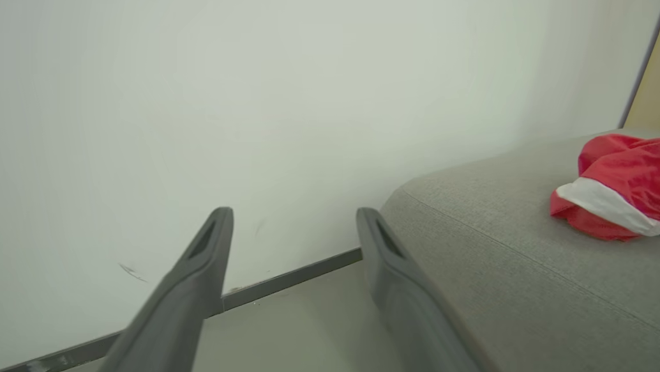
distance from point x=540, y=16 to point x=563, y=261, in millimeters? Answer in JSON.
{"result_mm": 892}
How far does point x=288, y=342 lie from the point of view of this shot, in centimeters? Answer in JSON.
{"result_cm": 66.3}
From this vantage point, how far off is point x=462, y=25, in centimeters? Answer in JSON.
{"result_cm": 79.3}
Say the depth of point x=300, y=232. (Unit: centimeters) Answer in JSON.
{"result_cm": 77.7}
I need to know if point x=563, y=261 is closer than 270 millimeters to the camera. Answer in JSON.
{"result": false}
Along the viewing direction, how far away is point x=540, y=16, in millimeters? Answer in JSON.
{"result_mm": 947}
